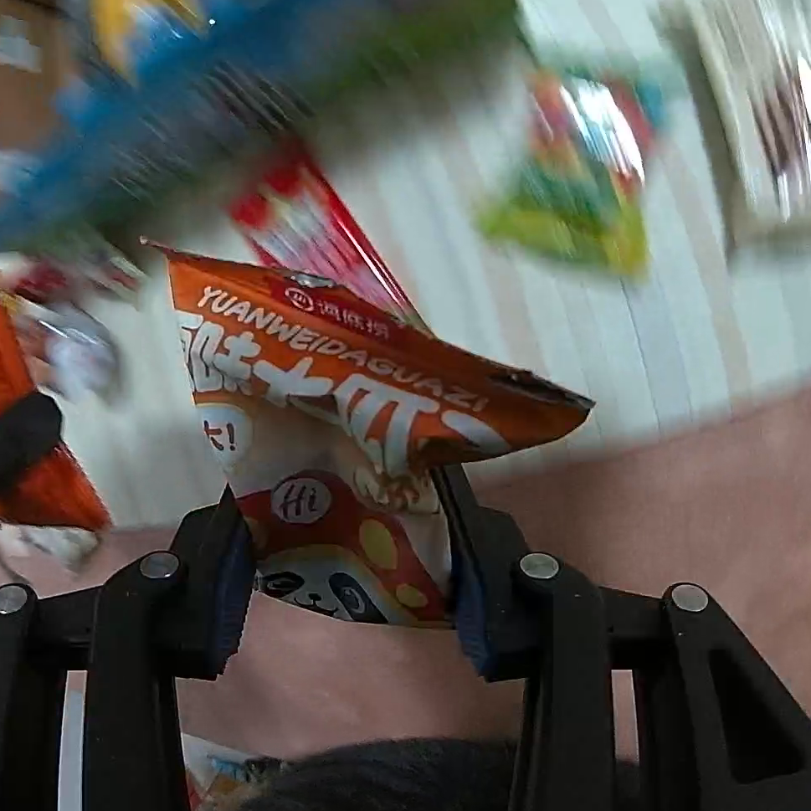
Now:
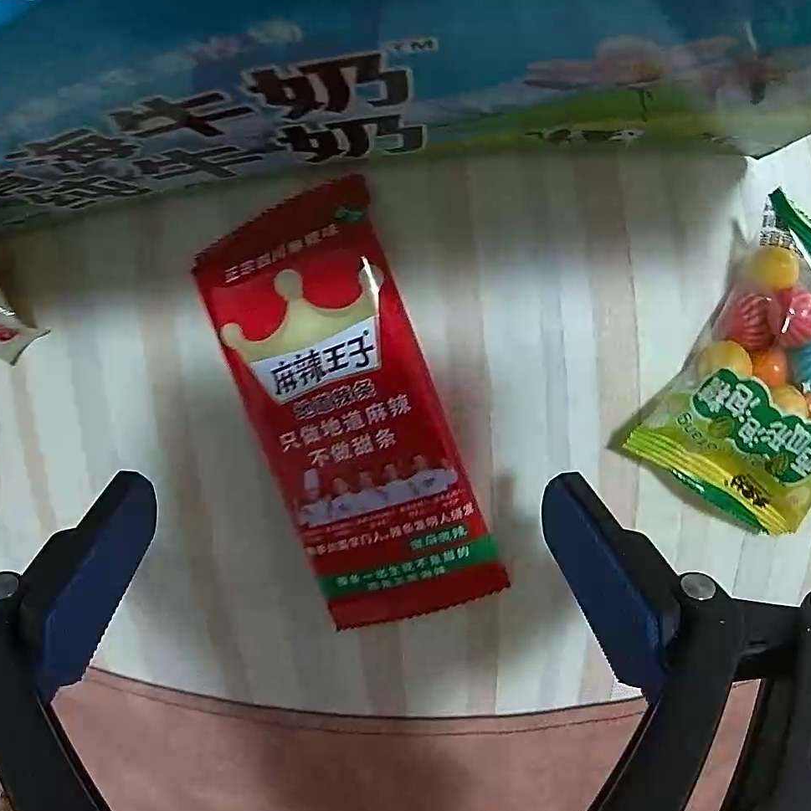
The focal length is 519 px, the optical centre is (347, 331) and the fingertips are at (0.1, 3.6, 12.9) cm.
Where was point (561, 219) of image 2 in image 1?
[409, 115]
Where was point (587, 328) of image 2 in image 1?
[442, 171]
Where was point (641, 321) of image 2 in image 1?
[475, 155]
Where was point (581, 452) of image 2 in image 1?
[461, 245]
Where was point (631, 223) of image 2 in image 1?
[452, 101]
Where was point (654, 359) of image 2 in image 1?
[490, 173]
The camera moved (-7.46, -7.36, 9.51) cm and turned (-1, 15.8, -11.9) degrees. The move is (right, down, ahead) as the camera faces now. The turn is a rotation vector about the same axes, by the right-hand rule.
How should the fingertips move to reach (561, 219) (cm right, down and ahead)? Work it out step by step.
Same point in image 1: (409, 115)
Lens distortion: large, but it has little effect on this depth
With the camera's turn undone = (409, 115) rotated by (1, -15.8, 11.9) degrees = (310, 108)
Shift in x = 310 - 561 = -251 px
Pixels from centre = 310 - 347 = -37 px
Depth = (focal length × move right - pixels from centre × move ahead) / shift = (519 × (-7.46) - (-37) × 9.51) / (-251) = (-3871.74 - (-351.87)) / (-251) = -3519.87 / (-251) = 14.0 cm
Right of the camera ≈ 6.2 cm
Down from the camera ≈ -3.3 cm
From the fingertips = (right, down, depth) - fingertips = (6.2, -3.3, 14.0) - (0.1, 3.6, 12.9) = (6.1, -6.9, 1.1) cm
Between the fingers? no
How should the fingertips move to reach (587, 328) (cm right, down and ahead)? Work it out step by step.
Same point in image 1: (442, 171)
Lens distortion: large, but it has little effect on this depth
With the camera's turn undone = (442, 171) rotated by (1, -15.8, 11.9) degrees = (330, 172)
Shift in x = 330 - 587 = -257 px
Pixels from centre = 330 - 347 = -17 px
Depth = (focal length × move right - pixels from centre × move ahead) / shift = (519 × (-7.46) - (-17) × 9.51) / (-257) = (-3871.74 - (-161.67)) / (-257) = -3710.07 / (-257) = 14.4 cm
Right of the camera ≈ 7.2 cm
Down from the camera ≈ -0.1 cm
From the fingertips = (right, down, depth) - fingertips = (7.2, -0.1, 14.4) - (0.1, 3.6, 12.9) = (7.1, -3.7, 1.5) cm
Between the fingers? no
